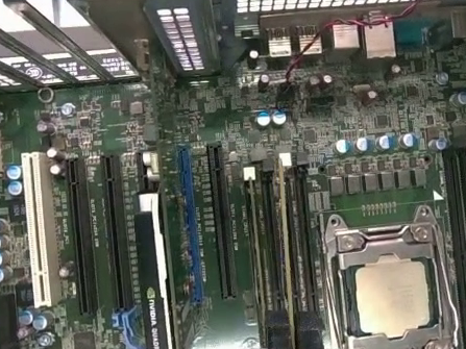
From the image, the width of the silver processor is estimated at four centimetres.
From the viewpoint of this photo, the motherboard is twenty-four centimetres away.
